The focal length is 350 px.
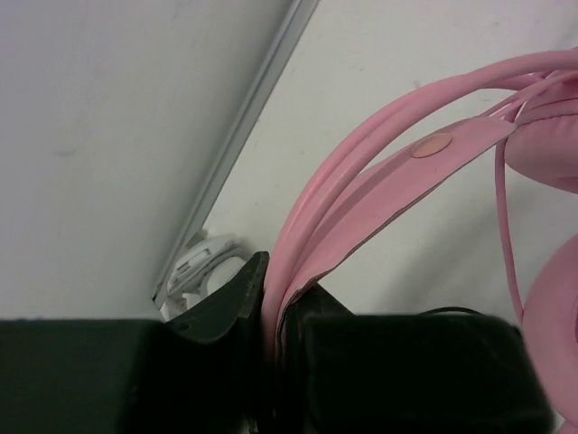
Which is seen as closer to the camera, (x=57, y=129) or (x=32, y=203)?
(x=57, y=129)

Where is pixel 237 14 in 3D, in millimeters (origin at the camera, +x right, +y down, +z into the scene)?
(-74, -280, 474)

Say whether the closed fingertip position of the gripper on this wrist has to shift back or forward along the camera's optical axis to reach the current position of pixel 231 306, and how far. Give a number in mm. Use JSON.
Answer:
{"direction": "back", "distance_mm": 61}

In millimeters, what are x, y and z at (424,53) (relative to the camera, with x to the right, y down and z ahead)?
(144, -181, 377)

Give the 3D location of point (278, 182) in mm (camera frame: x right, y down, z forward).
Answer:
(-18, -55, 497)

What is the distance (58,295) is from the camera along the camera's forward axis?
585 mm

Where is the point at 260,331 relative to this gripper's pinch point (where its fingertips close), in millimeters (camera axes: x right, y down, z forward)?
(-2, 13, -56)

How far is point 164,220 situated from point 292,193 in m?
0.274

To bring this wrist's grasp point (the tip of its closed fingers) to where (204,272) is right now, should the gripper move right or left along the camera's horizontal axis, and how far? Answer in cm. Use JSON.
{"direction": "left", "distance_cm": 10.9}

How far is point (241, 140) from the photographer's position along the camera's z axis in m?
0.553

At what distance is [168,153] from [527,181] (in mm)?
472

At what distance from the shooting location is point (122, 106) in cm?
45.6

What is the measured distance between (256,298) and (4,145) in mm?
453

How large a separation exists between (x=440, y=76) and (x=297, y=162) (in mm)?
198

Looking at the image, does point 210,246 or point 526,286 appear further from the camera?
point 210,246

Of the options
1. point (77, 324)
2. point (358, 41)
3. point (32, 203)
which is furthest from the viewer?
point (32, 203)

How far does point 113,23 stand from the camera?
1.283 ft

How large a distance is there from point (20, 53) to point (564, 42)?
0.520 metres

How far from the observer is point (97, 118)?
44.7 cm

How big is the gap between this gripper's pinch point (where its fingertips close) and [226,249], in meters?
0.333

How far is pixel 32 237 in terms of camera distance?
0.493 m

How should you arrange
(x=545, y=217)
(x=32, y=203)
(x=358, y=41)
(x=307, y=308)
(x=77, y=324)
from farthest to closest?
(x=32, y=203) → (x=358, y=41) → (x=545, y=217) → (x=307, y=308) → (x=77, y=324)

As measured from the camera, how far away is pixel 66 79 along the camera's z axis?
0.396 meters

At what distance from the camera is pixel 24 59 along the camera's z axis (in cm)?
36.2

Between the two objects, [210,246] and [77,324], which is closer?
[77,324]

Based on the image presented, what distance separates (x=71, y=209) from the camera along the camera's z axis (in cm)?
50.4

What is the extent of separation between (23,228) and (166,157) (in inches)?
8.46
